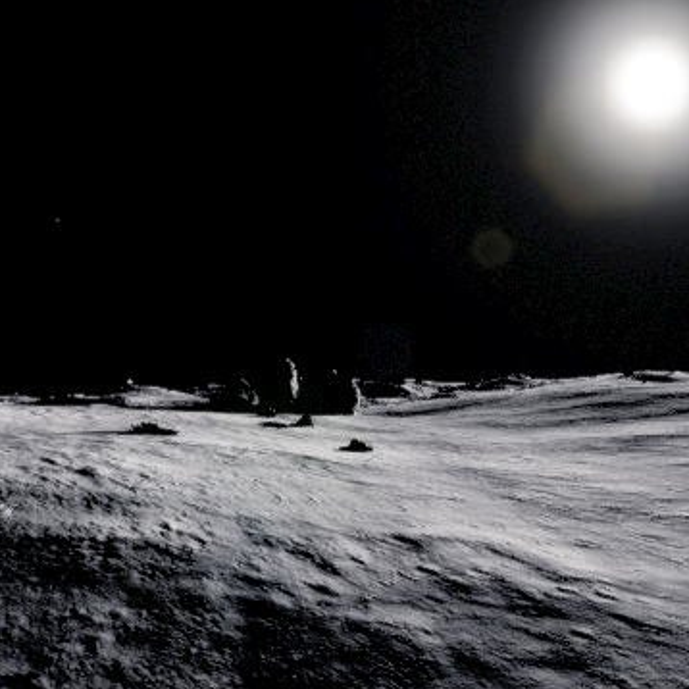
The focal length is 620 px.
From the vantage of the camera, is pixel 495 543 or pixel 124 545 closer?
pixel 124 545

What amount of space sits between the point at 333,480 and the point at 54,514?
1111cm

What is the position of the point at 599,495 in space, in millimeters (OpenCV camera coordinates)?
(11619, 6871, 26872)

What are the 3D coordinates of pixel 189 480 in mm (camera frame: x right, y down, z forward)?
(-5318, 4860, 24095)

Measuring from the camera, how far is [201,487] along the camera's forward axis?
2312cm

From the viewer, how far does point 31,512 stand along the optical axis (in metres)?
19.3

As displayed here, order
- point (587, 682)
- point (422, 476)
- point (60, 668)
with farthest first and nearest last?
point (422, 476)
point (60, 668)
point (587, 682)

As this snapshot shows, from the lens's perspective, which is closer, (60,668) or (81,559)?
(60,668)

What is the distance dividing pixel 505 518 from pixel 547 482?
9745mm

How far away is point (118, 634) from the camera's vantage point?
44.1 feet

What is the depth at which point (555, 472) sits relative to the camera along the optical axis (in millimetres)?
34400

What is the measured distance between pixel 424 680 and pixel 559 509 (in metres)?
14.1

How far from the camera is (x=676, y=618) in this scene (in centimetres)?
1375

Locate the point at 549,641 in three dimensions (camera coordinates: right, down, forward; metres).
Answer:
(4.41, 6.27, 12.98)

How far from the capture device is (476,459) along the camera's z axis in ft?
136

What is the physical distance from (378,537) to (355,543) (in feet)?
3.28

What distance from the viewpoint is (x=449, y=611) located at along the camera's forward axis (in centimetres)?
1450

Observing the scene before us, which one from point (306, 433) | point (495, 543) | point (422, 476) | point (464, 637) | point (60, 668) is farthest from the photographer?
point (306, 433)

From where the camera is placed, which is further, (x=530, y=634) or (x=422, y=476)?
(x=422, y=476)

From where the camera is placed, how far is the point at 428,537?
767 inches

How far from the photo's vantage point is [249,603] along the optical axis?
1481 cm

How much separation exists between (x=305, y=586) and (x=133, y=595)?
12.2 feet

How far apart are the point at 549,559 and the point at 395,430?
52.5 meters
